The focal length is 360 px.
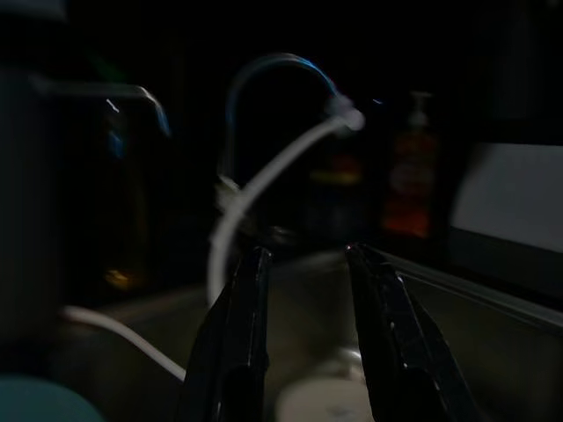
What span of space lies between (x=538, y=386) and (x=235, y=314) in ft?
1.85

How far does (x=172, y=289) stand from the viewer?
18.79 inches

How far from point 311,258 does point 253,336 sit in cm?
55.8

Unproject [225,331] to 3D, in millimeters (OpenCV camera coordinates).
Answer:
(-12, 25, 71)

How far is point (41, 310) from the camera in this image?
0.36 m

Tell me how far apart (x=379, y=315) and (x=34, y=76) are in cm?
36.8

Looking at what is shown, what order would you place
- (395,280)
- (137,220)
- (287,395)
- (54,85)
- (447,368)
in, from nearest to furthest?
(447,368) < (395,280) < (54,85) < (137,220) < (287,395)

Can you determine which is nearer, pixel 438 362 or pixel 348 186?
pixel 438 362

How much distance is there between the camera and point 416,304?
79mm

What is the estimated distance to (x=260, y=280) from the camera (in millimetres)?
87

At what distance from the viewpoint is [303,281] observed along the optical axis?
23.09 inches

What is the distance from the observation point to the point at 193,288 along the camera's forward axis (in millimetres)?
487

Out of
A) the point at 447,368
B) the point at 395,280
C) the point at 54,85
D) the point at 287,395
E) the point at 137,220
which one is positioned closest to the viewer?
the point at 447,368

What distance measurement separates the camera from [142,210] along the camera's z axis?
0.45m

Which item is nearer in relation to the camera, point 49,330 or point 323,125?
point 49,330

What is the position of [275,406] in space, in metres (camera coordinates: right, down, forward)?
(-0.012, 0.316, 0.560)

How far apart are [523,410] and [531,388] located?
0.112 ft

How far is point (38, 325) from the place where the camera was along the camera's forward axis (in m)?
0.36

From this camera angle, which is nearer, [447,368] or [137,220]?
[447,368]

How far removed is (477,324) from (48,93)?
60.6 cm

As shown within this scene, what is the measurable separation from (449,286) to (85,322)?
51.3cm

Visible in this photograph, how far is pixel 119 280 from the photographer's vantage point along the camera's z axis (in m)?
0.46

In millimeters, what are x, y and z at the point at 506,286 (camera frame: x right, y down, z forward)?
(336, 118, 531)
